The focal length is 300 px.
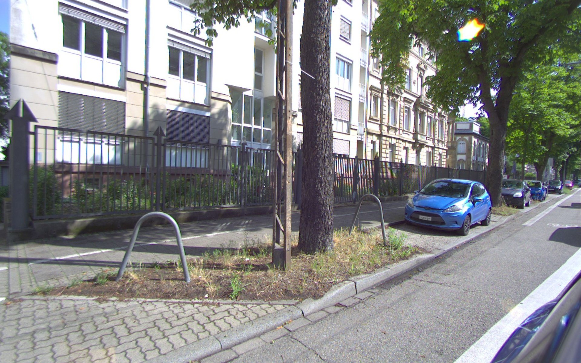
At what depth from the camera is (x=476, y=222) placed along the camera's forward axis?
876cm

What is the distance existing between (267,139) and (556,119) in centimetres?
1886

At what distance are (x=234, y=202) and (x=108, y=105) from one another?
6.97 metres

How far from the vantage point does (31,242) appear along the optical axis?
5338 millimetres

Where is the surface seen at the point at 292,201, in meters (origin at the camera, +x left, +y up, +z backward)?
(-0.08, -0.31, -4.18)

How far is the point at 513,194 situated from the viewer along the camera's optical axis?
15301 mm

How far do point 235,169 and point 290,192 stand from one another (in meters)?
4.90

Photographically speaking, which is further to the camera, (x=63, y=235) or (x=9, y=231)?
(x=63, y=235)

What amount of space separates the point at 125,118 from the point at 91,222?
278 inches

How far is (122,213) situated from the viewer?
7.07 m

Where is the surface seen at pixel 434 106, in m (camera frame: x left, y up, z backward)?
(-8.04, 3.77, -16.38)

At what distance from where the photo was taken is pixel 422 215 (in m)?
8.39

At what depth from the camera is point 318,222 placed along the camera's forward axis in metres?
8.09

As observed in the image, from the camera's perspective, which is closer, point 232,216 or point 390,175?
point 232,216

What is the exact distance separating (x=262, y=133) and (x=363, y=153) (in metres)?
10.2

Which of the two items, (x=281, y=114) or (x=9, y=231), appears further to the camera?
(x=9, y=231)

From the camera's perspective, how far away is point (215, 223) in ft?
24.7

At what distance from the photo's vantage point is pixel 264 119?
64.3 ft

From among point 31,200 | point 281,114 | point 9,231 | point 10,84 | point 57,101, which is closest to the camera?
point 281,114

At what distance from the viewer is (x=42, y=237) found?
5.57 meters

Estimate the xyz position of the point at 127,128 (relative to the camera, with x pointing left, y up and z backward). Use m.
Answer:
(6.35, 1.90, -12.02)

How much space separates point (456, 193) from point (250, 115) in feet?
37.3

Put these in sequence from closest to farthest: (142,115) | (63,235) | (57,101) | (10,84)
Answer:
(63,235) < (10,84) < (57,101) < (142,115)
